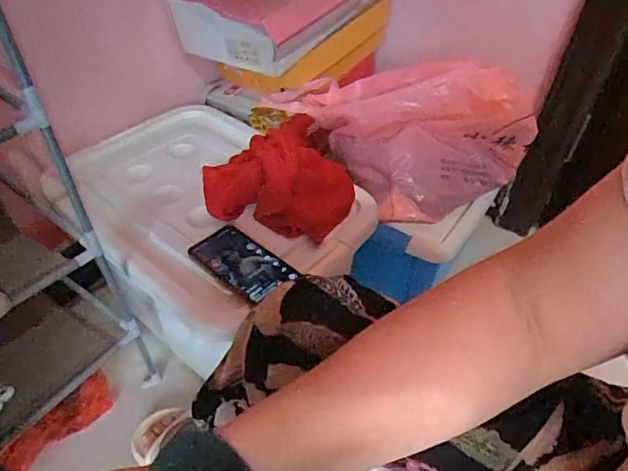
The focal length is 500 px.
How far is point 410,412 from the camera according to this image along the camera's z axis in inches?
10.92

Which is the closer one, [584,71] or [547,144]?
[584,71]

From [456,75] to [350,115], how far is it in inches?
7.19

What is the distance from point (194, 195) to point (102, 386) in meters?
0.332

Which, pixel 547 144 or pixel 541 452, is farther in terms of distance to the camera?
pixel 547 144

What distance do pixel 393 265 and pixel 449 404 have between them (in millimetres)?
543

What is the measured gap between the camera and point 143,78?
0.995 meters

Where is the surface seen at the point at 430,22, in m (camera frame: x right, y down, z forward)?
(0.265, -0.484, 1.134)

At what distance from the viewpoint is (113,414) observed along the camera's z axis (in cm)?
78.5

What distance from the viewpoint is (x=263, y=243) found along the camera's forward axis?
686 mm

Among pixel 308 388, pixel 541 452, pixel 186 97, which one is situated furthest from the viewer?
pixel 186 97

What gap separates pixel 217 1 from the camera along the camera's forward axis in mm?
898

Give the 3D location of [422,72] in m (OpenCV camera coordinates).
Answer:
(0.169, -0.255, 0.780)

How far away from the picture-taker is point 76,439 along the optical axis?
751 mm

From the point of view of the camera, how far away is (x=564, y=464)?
32.3 centimetres

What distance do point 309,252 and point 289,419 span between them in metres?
0.420

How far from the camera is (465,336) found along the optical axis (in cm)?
28.4

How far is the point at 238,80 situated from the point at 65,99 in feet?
1.149

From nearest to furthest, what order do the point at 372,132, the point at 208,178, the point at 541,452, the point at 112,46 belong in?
the point at 541,452, the point at 208,178, the point at 372,132, the point at 112,46

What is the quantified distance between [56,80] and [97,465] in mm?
710

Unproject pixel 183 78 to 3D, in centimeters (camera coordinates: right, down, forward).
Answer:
(-26.3, -31.6, 100.5)

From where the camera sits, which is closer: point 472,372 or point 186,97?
point 472,372

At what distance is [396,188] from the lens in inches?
33.17
